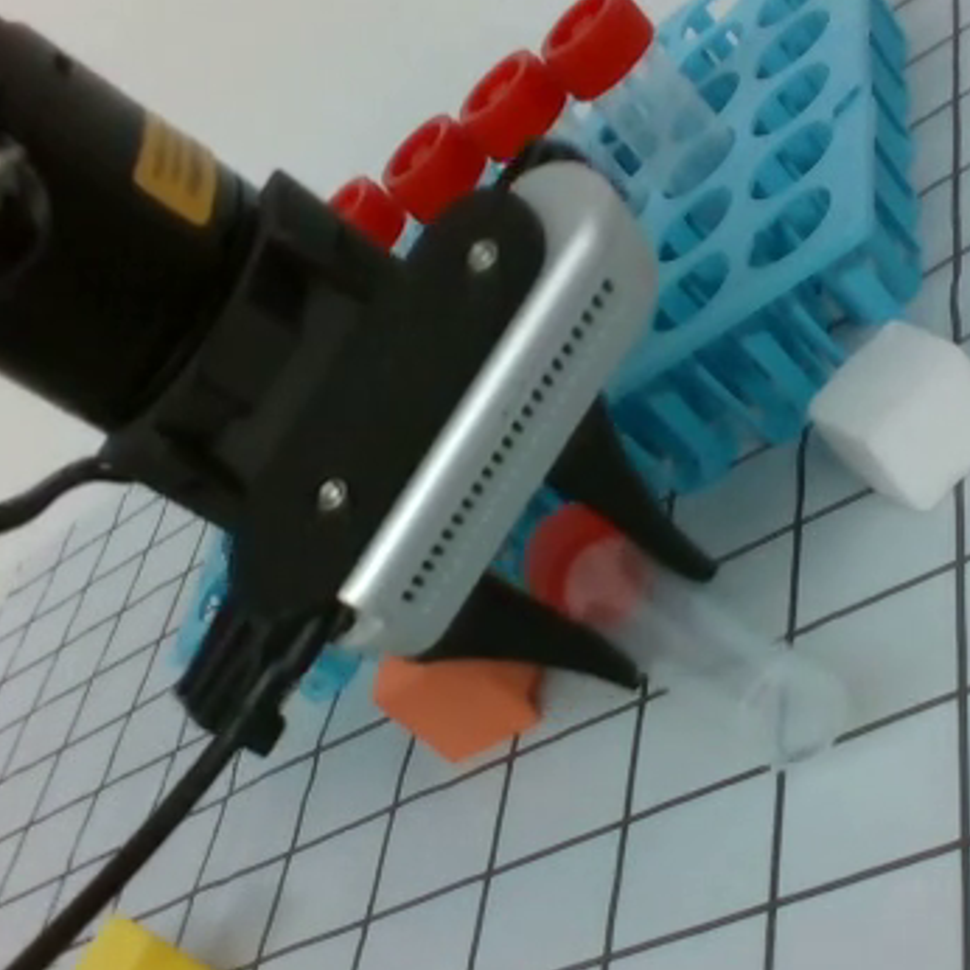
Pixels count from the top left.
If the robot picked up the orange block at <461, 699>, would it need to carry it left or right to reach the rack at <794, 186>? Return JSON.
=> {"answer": "right"}
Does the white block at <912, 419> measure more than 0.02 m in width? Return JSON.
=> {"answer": true}
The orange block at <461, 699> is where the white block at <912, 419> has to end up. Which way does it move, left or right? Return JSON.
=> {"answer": "left"}
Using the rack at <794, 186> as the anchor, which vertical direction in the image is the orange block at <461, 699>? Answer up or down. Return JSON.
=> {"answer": "down"}
